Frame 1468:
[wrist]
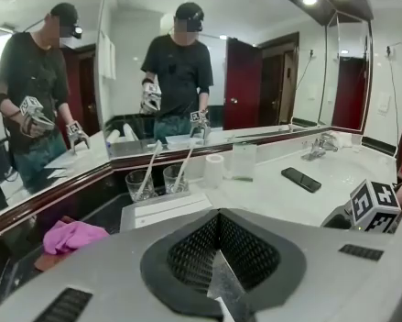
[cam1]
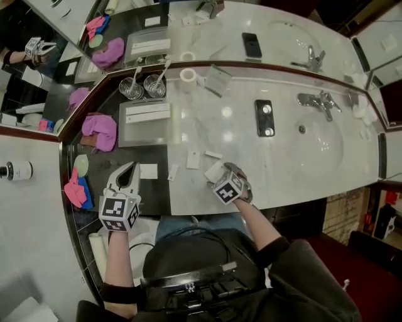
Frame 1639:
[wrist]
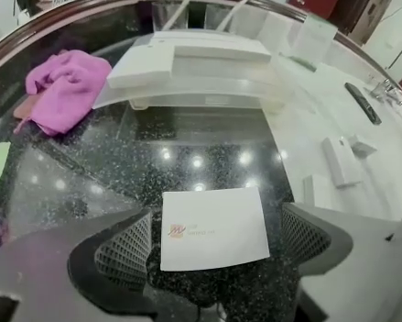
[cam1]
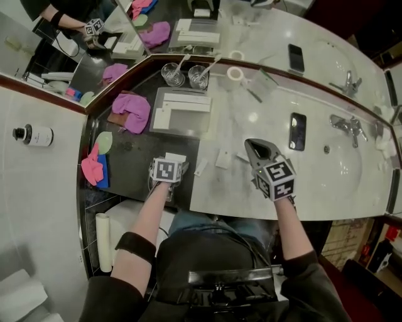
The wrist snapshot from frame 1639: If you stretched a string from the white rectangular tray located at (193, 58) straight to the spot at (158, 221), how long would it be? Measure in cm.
19.1 centimeters
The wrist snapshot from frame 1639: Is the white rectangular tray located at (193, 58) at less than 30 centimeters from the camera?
yes
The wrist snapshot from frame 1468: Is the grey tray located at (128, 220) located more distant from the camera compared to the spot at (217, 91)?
no
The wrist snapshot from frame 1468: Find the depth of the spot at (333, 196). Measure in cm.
38.2 centimeters
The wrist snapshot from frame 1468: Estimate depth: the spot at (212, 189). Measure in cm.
49.4 centimeters
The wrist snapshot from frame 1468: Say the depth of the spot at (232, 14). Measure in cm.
106.5 centimeters
